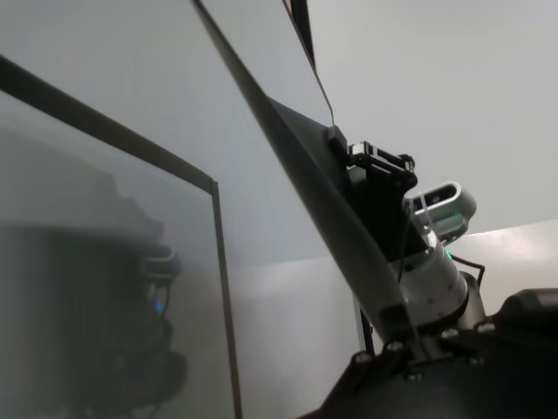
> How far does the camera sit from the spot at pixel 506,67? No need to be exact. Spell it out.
One hundred forty-five centimetres.
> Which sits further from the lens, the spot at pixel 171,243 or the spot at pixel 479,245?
The spot at pixel 479,245.
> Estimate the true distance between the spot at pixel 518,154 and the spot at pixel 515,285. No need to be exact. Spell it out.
Thirty-five centimetres.
